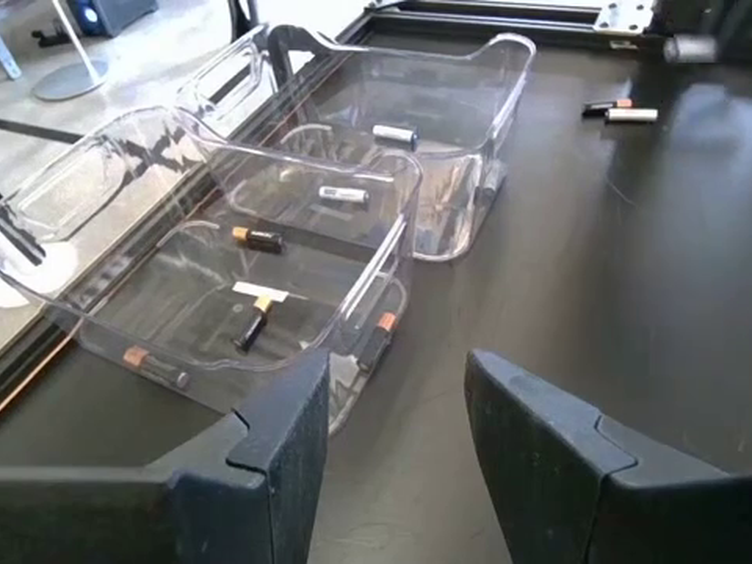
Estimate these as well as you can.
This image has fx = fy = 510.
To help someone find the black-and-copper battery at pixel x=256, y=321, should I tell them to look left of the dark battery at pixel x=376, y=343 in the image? Yes
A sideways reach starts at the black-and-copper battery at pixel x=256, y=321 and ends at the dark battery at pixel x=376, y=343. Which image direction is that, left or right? Right
